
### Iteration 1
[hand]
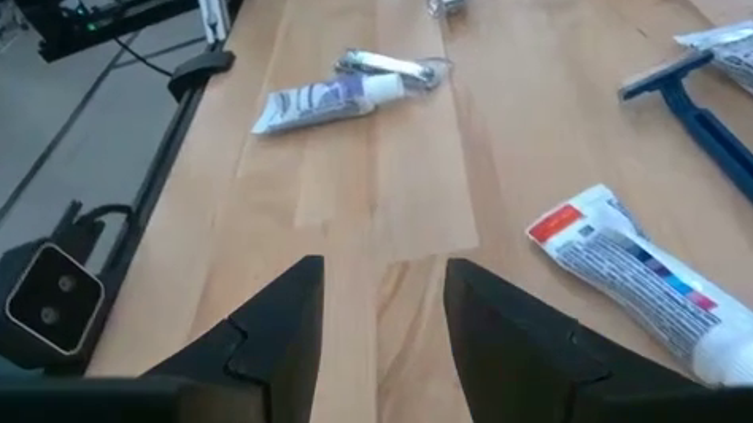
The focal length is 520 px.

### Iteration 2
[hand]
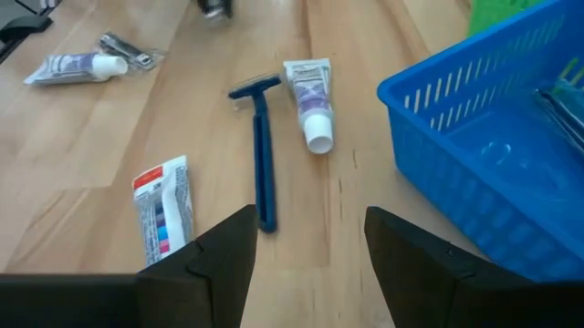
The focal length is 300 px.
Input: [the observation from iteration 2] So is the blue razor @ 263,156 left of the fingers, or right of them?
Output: left
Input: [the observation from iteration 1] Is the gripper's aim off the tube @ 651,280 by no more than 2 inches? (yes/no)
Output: no
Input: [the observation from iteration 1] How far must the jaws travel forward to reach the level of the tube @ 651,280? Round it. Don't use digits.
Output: two inches
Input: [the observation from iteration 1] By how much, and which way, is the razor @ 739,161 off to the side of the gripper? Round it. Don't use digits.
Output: six inches right
